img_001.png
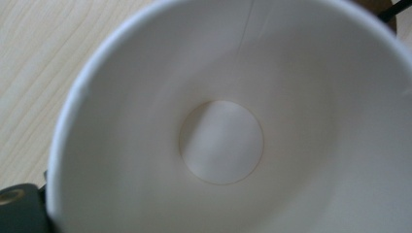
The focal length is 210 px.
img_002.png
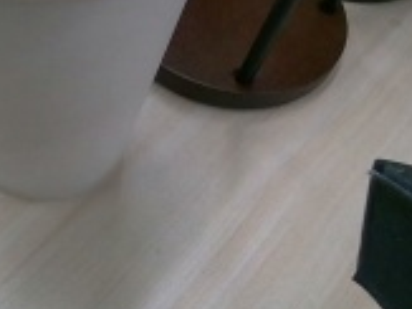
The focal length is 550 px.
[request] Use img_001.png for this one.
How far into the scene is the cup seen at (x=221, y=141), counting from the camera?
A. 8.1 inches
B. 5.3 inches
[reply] B. 5.3 inches
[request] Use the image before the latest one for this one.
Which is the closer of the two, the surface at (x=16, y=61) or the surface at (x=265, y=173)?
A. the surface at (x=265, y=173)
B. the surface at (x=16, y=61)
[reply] A. the surface at (x=265, y=173)
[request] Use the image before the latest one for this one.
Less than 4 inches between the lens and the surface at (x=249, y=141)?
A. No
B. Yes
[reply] A. No
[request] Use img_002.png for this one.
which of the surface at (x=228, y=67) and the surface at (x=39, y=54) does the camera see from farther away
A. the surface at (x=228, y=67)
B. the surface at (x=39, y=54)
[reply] A. the surface at (x=228, y=67)
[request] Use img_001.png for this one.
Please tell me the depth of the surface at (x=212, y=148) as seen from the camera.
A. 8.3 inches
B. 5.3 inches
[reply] B. 5.3 inches
